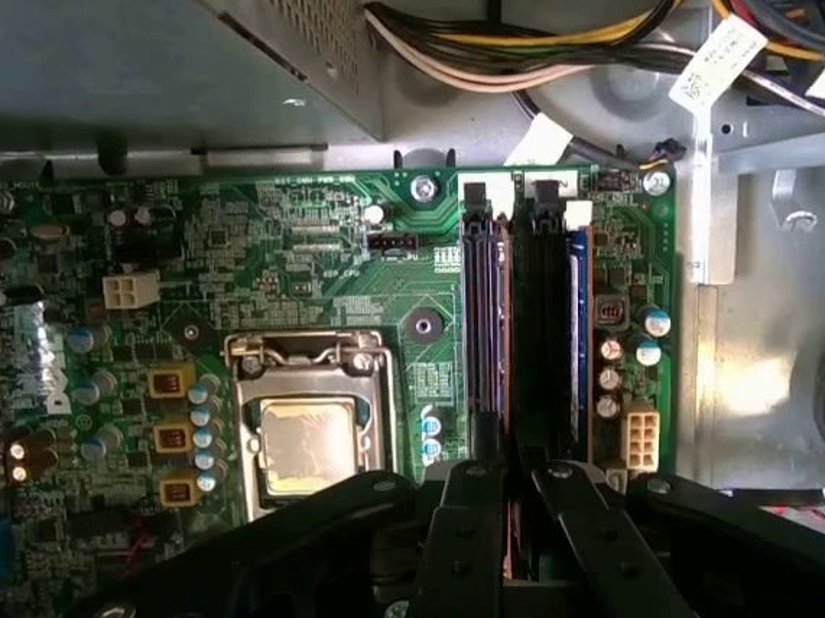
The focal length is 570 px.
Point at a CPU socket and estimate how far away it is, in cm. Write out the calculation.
Position in the image: (312, 390)
Endpoints: (239, 428), (395, 406)
Span in the image = √((395 − 239)² + (428 − 406)²) = 158 px
True span ≈ 5.1 cm
Distance = focal length × true span / span in the image = 570 × 5.1 / 158 = 18.4 cm
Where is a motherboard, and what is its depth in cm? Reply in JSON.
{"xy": [226, 344], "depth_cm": 17.8}
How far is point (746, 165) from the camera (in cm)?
16.0
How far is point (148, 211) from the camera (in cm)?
16.7
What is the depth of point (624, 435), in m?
0.177
